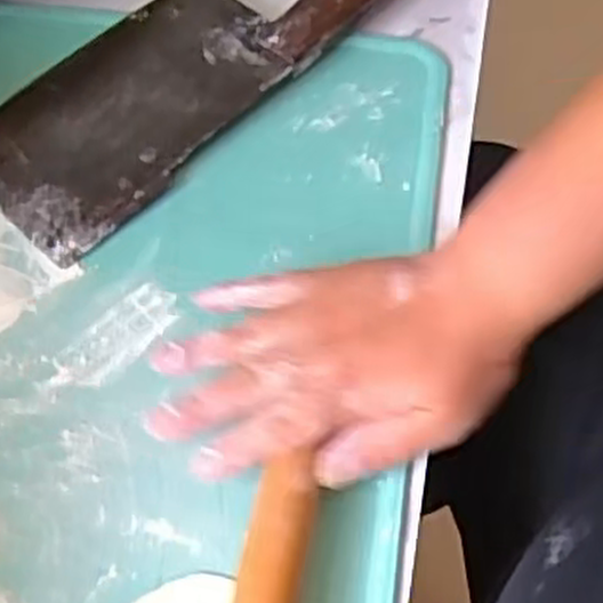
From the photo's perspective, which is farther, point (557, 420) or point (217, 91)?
point (557, 420)

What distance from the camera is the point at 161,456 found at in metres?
0.397

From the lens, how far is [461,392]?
378 millimetres

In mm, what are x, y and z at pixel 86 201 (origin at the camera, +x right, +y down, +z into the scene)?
(-114, -53, 466)

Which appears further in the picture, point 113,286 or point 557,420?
point 557,420

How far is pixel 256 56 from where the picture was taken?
20.16 inches

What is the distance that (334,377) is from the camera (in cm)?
37.3

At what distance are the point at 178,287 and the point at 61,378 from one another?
7.3 cm

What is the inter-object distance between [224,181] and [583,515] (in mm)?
229

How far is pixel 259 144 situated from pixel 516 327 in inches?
6.94

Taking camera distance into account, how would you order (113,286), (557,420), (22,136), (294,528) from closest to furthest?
(294,528)
(113,286)
(22,136)
(557,420)

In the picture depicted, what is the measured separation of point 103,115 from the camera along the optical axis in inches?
19.23

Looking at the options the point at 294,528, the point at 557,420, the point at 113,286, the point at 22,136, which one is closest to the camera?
the point at 294,528

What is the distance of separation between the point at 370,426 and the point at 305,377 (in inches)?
1.27

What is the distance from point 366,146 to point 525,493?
0.271m

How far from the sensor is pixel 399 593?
375 mm

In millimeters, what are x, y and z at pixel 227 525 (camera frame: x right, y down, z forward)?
(-31, 93, 381)

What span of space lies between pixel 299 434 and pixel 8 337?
0.510 feet

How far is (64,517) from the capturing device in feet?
1.260

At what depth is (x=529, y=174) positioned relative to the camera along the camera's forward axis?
38.6 cm

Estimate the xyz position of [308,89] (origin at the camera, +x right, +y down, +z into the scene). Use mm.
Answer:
(4, -122, 518)

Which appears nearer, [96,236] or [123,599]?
[123,599]

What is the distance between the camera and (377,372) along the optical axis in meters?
0.373
